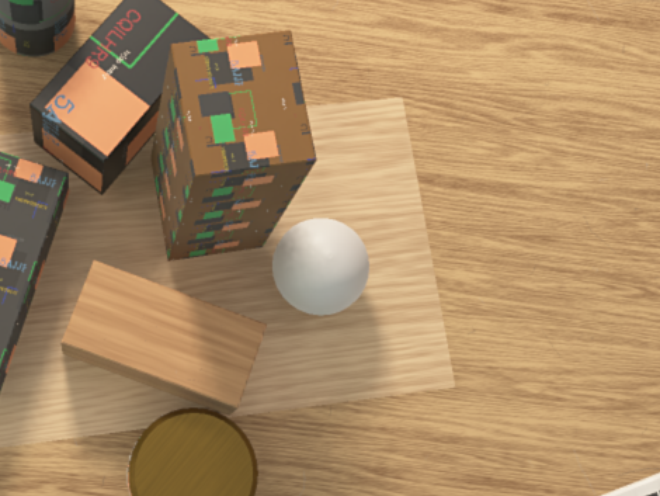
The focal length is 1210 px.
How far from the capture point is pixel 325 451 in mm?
844

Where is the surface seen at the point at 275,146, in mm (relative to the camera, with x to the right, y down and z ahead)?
(-29, -55, 660)

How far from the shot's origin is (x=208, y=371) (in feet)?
2.581

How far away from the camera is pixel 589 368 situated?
895mm

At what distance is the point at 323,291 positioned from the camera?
808mm

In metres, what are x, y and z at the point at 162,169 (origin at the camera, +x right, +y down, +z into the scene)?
(-0.111, -0.052, 0.800)

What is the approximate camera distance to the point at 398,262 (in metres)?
0.885

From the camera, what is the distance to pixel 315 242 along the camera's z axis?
0.809 meters

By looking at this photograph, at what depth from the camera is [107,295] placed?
0.785 metres

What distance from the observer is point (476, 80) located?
3.050 ft

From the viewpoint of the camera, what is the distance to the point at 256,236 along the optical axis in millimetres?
827
